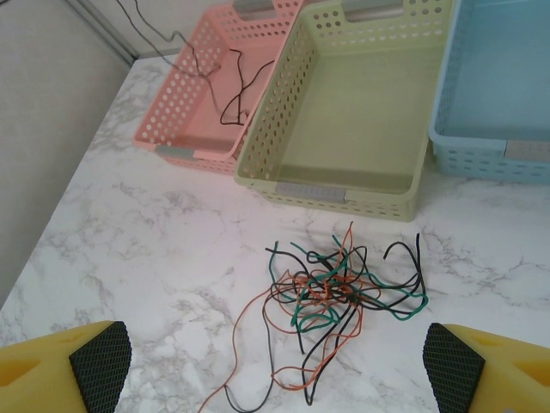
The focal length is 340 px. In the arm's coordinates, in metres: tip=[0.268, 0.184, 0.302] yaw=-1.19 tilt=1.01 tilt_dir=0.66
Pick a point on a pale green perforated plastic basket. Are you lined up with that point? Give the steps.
Pale green perforated plastic basket: at (331, 194)
Spot straight below the gripper: (397, 377)
Gap right in the picture: about -0.029 m
Gap up in the picture: about 0.165 m
Picture right, in the arm's axes = (cos(yaw), sin(yaw)) = (cos(-1.19), sin(-1.19)) = (0.372, -0.928)
Picture up, in the arm's axes = (-sin(yaw), cos(yaw)) = (0.928, 0.372)
Move = gap right * picture right + gap up * picture up = -0.029 * (0.372, -0.928) + 0.165 * (0.928, 0.372) = (0.142, 0.088) m
Goal = tip + move = (0.268, 0.184) + (0.142, 0.088) = (0.410, 0.272) m
Distance to move = sqrt(0.142^2 + 0.088^2) = 0.167 m
Lined up (within 0.02 m)? 0.167 >= 0.02, so no
